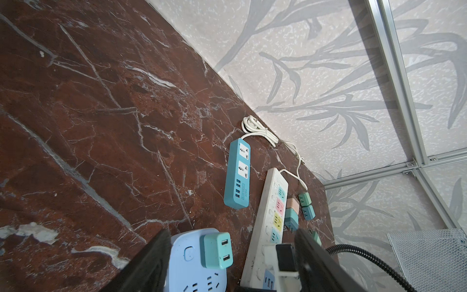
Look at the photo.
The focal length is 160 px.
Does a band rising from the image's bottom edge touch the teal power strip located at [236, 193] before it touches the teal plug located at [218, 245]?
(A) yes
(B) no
(B)
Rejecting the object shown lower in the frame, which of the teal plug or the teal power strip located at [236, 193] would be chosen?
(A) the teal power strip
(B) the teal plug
(A)
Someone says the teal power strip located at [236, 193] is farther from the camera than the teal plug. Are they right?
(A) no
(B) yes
(B)
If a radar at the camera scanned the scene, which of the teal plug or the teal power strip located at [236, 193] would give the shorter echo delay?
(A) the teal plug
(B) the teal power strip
(A)
